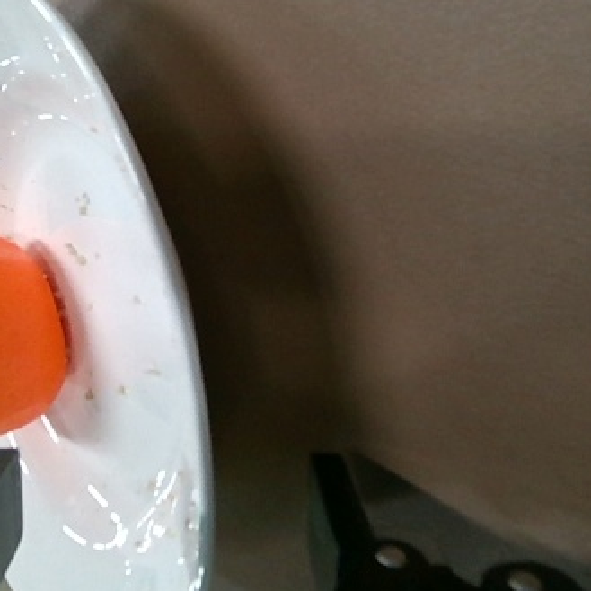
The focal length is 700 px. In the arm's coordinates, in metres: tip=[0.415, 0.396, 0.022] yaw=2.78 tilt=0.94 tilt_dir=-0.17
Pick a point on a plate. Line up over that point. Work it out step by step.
Plate: pixel (15, 142)
Spot straight below the gripper: (260, 442)
Error right in the picture ≈ -0.123 m
Error up in the picture ≈ 0.066 m
Picture right, in the arm's axes = (cos(yaw), sin(yaw)) = (cos(2.78), sin(2.78)) = (-0.935, 0.354)
Picture up, in the arm's axes = (-sin(yaw), cos(yaw)) = (-0.354, -0.935)
Move = error right × picture right + error up × picture up = -0.123 × (-0.935, 0.354) + 0.066 × (-0.354, -0.935) = (0.092, -0.105) m
New position = tip + move = (0.415, 0.396) + (0.092, -0.105) = (0.507, 0.291) m
Length of the move = √(0.092² + (-0.105)²) = 0.140 m
Lined up before moving (within 0.02 m)? 0.140 ≥ 0.02, so no
